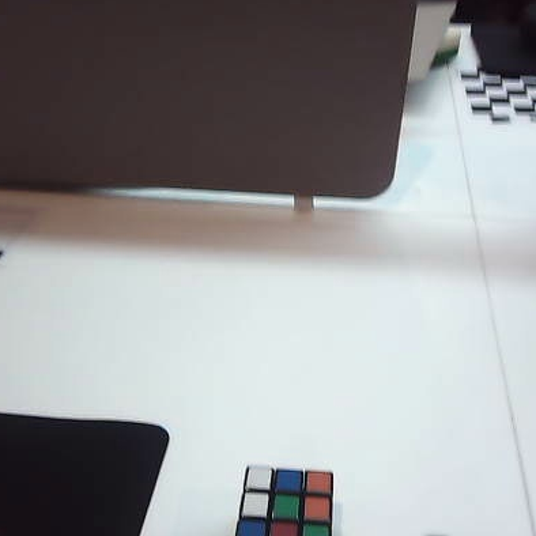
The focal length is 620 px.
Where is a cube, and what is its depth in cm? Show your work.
Position in the image: (285, 510)
Edge pixels: (238, 527), (331, 532)
Size in pixels = sqrt((331 - 238)**2 + (532 - 527)**2) = 93 px
Actual size ~ 5.6 cm
Distance = focal length * actual size / size in pixels = 620 * 5.6 / 93 = 37.3 cm
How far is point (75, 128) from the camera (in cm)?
70.2
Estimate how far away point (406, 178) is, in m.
0.808
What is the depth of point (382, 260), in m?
0.674
